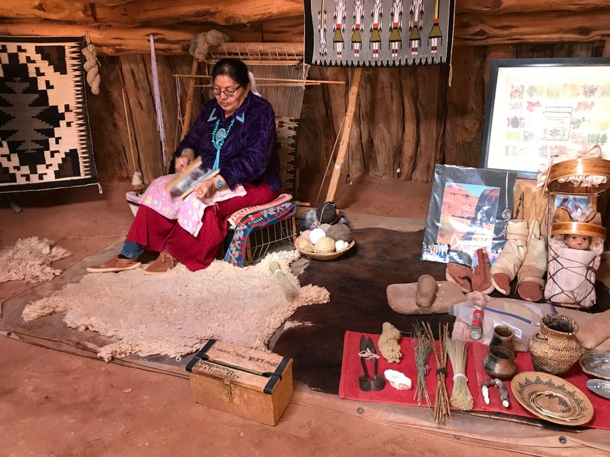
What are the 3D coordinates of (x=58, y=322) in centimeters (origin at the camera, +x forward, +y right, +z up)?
(245, -135, -52)

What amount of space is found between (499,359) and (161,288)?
1900mm

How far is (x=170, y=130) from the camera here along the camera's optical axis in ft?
14.5

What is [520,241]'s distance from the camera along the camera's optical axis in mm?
2740

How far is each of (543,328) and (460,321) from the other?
0.47 metres

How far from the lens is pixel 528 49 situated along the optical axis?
3354mm

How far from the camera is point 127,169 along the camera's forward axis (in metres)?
4.61

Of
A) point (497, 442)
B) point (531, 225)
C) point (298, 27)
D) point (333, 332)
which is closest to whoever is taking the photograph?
point (497, 442)

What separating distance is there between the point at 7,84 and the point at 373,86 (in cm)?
304

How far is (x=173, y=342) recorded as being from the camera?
2.22 m

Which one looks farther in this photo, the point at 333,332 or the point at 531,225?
the point at 531,225

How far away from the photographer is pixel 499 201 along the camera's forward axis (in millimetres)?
2838

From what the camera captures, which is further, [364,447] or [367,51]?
[367,51]

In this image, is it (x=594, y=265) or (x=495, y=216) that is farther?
(x=495, y=216)

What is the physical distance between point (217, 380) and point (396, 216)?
242 centimetres

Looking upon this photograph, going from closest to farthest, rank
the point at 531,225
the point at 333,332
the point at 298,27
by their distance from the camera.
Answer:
the point at 333,332, the point at 531,225, the point at 298,27

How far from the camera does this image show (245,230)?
112 inches

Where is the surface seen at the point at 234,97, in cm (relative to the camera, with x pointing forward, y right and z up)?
(290, -46, 86)

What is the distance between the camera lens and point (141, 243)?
290 cm

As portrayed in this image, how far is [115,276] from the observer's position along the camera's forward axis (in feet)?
9.46

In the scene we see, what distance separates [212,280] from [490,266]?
174cm

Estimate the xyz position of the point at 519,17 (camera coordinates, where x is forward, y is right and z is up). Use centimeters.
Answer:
(308, 148, 146)

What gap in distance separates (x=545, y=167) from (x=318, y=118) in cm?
237
